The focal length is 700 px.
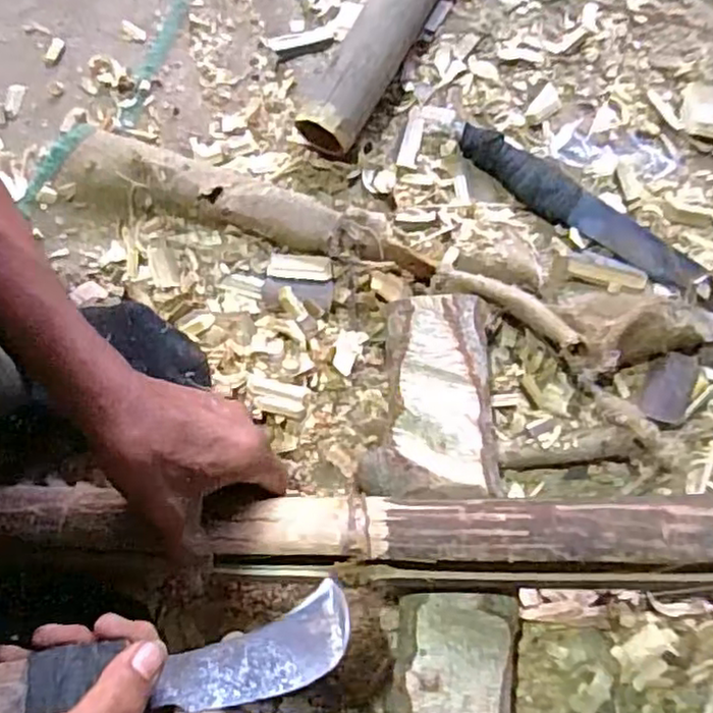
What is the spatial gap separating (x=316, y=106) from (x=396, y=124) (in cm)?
8.1

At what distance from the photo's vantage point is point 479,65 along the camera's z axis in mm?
595

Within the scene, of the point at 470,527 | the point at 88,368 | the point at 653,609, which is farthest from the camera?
the point at 653,609

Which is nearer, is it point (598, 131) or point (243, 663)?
point (243, 663)

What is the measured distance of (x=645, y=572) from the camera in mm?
431

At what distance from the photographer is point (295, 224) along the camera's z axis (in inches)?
20.99

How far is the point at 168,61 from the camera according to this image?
1.895 feet

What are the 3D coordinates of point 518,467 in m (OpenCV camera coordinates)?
(0.119, 0.082, 0.532)

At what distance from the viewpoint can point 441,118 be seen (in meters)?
0.581

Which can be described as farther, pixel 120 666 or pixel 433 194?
pixel 433 194

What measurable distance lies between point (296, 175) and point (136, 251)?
0.465 ft

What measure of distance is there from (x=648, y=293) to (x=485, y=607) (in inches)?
10.69

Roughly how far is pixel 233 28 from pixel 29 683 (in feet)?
1.684

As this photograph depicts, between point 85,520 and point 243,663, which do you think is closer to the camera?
point 243,663

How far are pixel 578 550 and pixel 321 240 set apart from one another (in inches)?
10.99

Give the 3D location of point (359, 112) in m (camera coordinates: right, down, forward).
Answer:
(0.001, -0.189, 0.544)

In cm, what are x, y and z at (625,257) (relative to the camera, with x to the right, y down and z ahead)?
(21.0, -7.8, 56.9)

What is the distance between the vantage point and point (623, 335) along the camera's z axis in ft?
1.729

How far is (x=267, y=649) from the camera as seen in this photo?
1.239 ft

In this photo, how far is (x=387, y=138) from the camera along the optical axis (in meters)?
0.579

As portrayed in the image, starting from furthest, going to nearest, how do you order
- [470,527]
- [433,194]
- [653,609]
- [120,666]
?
[433,194], [653,609], [470,527], [120,666]

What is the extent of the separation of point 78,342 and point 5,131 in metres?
0.308

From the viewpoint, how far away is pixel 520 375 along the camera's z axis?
1.763 feet
